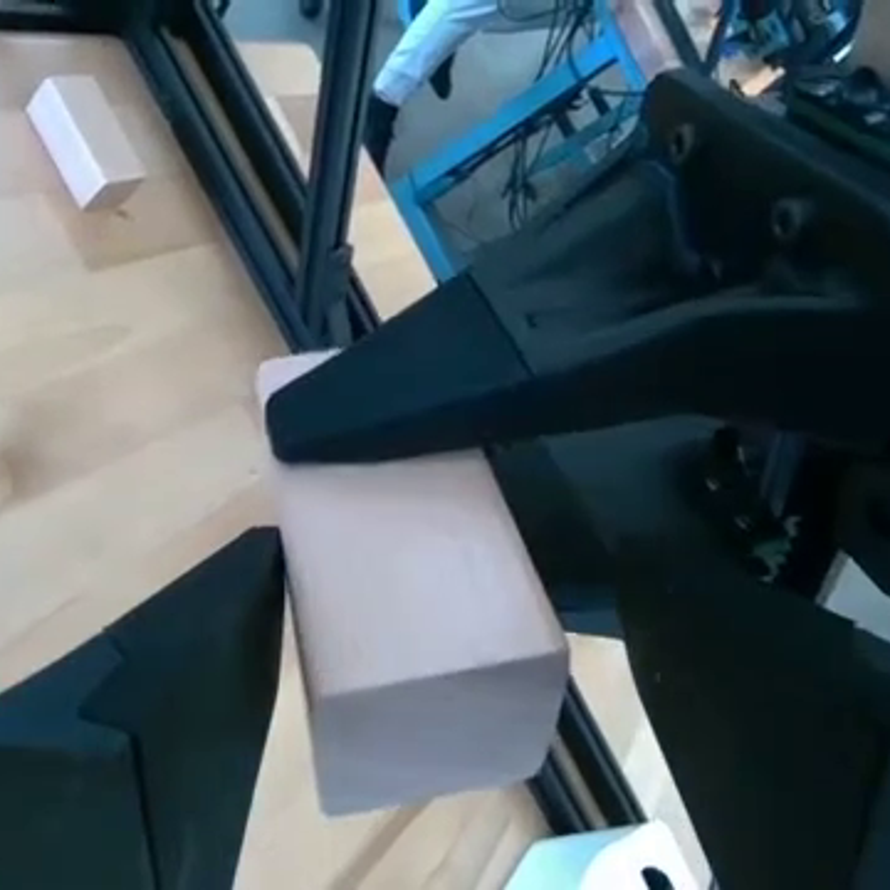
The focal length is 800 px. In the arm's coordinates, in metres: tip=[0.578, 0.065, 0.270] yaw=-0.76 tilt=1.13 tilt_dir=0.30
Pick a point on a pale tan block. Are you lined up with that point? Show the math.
Pale tan block: pixel (436, 656)
Where the gripper would land if lowered vertically: (454, 575)
Error right in the picture ≈ -0.013 m
Error up in the picture ≈ -0.015 m
Picture right, in the arm's axes = (cos(yaw), sin(yaw)) = (cos(-0.76), sin(-0.76)) = (0.725, -0.689)
Picture up, in the arm's axes = (-sin(yaw), cos(yaw)) = (0.689, 0.725)
Move = error right × picture right + error up × picture up = -0.013 × (0.725, -0.689) + (-0.015) × (0.689, 0.725) = (-0.020, -0.002) m
Target = tip + move = (0.578, 0.065) + (-0.020, -0.002) = (0.558, 0.063) m
Distance to move = √((-0.020)² + (-0.002)²) = 0.02010 m
Lined up (within 0.02 m)? 0.02010 ≥ 0.02, so no
